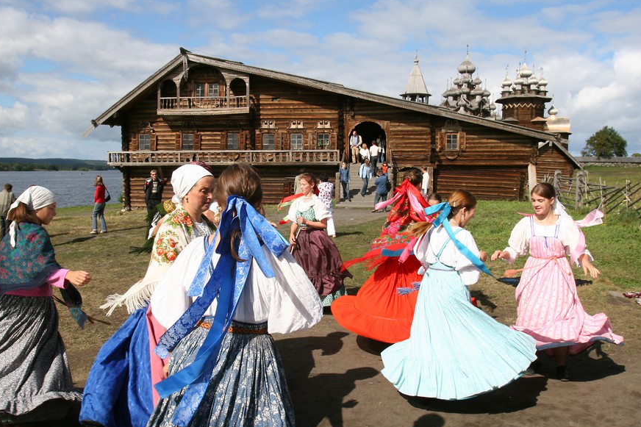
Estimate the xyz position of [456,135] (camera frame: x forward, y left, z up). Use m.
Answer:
(25.28, -6.28, 3.61)

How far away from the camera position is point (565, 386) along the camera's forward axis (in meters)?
4.93

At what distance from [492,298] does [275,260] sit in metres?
5.83

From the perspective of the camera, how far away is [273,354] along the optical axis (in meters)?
2.96

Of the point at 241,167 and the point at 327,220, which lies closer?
the point at 241,167

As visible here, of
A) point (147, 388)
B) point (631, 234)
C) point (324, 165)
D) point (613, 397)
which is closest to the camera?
point (147, 388)

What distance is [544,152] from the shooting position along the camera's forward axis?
32.7 m

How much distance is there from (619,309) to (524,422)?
394 cm

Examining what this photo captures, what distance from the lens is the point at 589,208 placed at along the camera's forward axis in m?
16.6

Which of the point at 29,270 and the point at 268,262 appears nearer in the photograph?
the point at 268,262

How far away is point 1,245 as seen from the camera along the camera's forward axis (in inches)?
159

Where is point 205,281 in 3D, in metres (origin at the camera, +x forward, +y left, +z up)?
(2.94, 0.62, -0.36)

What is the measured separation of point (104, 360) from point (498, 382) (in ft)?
9.34

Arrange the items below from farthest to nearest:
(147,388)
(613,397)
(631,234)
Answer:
(631,234)
(613,397)
(147,388)

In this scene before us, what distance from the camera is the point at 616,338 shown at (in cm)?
495

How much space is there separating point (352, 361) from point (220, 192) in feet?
10.5

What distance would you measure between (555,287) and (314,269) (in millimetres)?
3269

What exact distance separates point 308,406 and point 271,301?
1.99 m

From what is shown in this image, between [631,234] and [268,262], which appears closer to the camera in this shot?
[268,262]

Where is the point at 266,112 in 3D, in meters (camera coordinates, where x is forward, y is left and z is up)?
(26.83, 2.65, 4.97)

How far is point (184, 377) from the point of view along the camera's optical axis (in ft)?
8.99

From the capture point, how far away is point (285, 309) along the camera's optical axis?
2.96 m

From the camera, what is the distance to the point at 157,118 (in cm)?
2798
